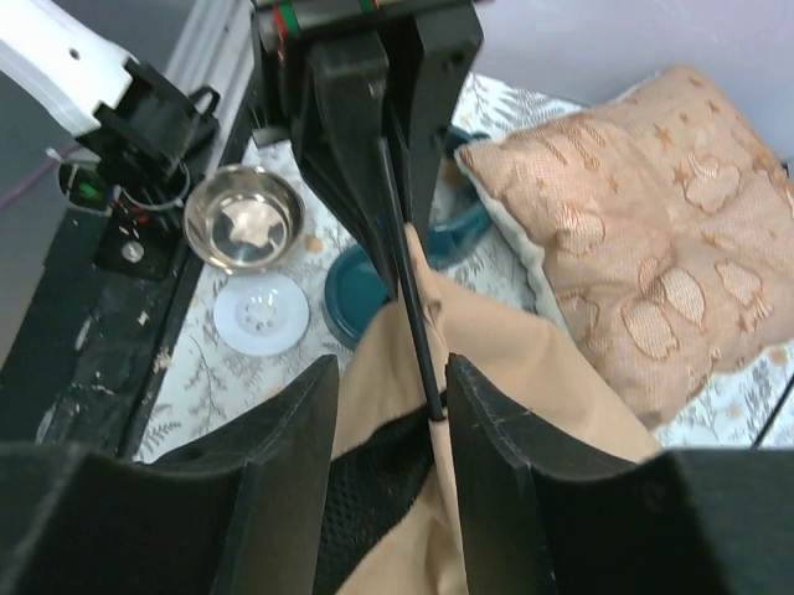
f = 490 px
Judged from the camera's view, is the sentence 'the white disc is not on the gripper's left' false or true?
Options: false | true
false
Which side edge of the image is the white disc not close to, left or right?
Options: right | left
right
